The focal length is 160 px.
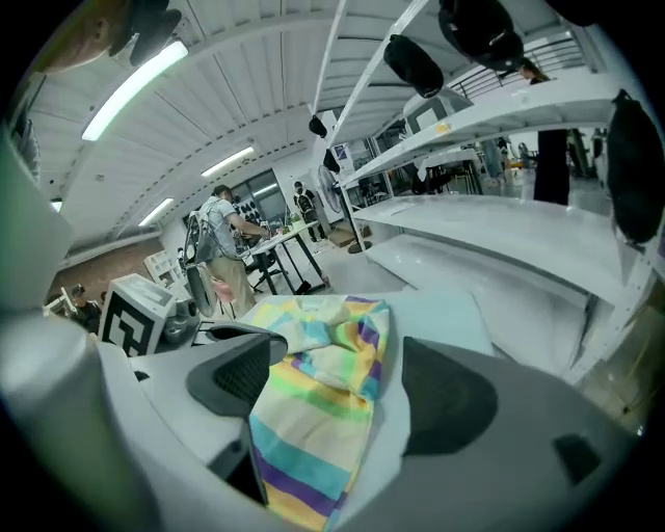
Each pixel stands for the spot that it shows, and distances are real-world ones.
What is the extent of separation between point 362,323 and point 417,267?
111.3cm

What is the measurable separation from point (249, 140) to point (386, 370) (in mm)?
4131

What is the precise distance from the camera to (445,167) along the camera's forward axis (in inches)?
75.35

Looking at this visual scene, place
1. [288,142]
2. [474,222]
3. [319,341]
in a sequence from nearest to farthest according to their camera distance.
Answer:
[319,341], [474,222], [288,142]

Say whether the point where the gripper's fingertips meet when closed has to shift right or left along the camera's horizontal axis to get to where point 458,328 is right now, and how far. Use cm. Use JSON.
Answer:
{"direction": "right", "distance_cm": 19.7}

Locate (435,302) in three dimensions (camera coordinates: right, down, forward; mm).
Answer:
(188, 75, 256)

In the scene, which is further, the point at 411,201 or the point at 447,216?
the point at 411,201

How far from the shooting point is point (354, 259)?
7.356ft

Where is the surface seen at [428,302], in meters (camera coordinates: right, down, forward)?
(0.177, 0.077, 0.264)

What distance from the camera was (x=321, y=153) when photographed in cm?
410.6

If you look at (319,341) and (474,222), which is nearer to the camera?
(319,341)

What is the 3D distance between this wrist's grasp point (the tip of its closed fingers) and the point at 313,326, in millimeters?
167

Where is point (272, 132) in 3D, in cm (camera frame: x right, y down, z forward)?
(-135.6, -286.4, 275.0)

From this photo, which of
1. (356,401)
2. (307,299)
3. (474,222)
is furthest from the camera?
(474,222)

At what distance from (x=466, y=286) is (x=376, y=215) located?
814 millimetres

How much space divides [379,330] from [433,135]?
0.653 m

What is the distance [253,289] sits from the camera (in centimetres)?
257.7

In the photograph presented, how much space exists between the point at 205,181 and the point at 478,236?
5.391 meters

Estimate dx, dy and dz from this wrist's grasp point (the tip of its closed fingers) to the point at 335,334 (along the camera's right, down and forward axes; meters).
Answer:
(0.008, 0.063, 0.132)

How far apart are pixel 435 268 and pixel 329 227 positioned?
12.162ft

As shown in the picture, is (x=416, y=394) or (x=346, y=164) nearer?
(x=416, y=394)

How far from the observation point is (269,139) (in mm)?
3015

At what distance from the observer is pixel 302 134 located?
135.76 inches

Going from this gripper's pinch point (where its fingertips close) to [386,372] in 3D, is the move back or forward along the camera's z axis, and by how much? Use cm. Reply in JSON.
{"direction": "forward", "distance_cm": 8.3}

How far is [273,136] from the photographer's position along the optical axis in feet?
9.663

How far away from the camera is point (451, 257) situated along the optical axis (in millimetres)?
1097

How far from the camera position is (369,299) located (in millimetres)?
338
